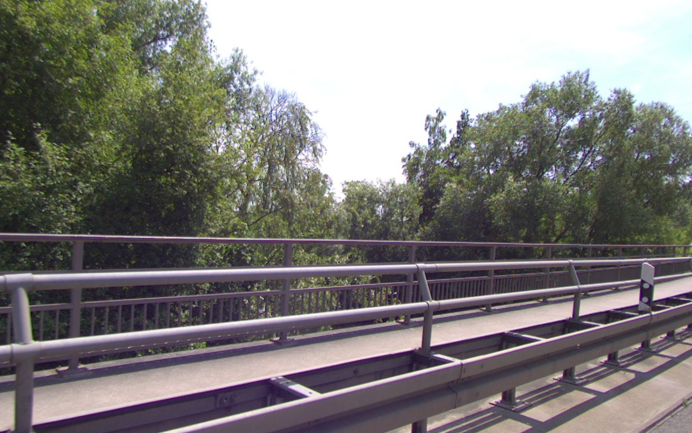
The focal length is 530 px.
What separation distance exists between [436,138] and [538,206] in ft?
56.6

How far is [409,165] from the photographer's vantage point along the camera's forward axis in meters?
51.0

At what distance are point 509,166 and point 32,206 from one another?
4233 centimetres

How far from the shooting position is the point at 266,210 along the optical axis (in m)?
14.4

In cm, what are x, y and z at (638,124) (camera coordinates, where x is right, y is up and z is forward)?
(1784, 535, 3538)

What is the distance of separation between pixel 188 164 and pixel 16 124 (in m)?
3.27

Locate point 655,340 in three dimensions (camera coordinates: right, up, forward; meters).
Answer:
(4.21, -1.66, 7.77)

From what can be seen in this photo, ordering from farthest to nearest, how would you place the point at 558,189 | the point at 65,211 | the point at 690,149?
the point at 690,149, the point at 558,189, the point at 65,211

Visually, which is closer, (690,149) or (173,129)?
(173,129)

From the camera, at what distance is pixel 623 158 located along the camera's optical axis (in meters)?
38.7

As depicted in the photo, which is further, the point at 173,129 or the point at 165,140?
the point at 173,129

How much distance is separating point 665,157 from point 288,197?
31978 mm

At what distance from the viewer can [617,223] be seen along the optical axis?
3420cm

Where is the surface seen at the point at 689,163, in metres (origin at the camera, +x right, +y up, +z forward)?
(22.68, 3.30, 38.54)

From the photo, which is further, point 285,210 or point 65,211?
point 285,210

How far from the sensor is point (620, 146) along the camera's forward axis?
125 ft

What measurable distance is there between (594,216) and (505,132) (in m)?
7.87

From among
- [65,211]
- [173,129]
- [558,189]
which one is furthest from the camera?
[558,189]

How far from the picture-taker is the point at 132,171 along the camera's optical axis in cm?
972

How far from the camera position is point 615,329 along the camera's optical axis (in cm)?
545

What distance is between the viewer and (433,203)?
47.4 meters

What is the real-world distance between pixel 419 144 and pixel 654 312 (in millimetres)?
44345

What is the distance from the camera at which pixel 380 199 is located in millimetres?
41248
